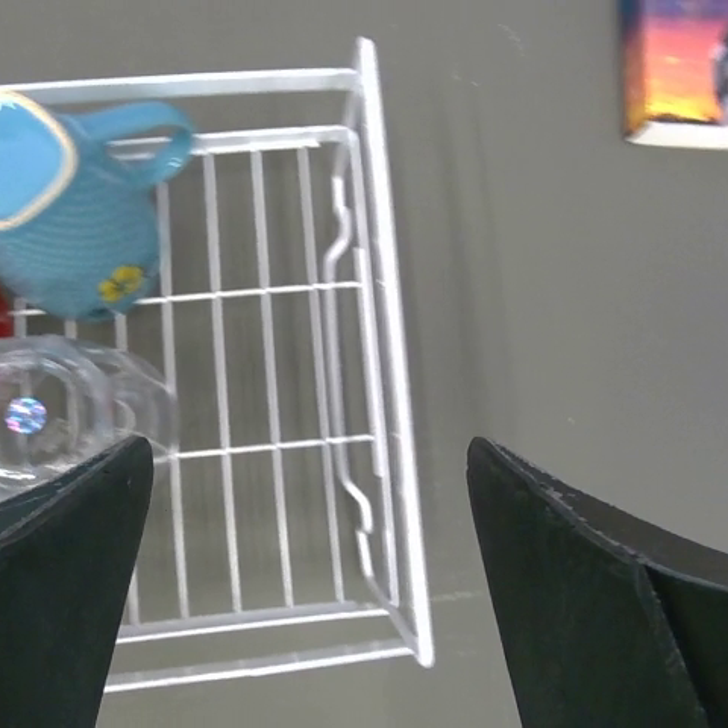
Sliding the book at (715, 69) over to the blue mug at (58, 216) would move it in the image in this vertical direction: down.
direction to move the book at (715, 69) to reach the blue mug at (58, 216), left or right: left
depth from camera, the book at (715, 69) vs the blue mug at (58, 216): farther
